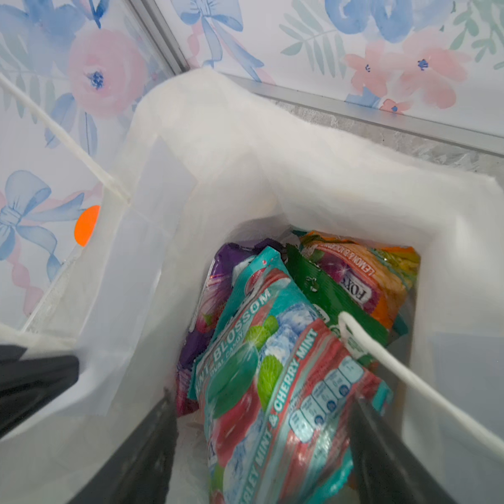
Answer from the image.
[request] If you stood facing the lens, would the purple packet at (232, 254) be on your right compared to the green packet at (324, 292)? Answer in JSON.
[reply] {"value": "yes"}
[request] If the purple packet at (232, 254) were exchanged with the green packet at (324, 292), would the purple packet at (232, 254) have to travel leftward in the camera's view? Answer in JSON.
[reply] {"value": "no"}
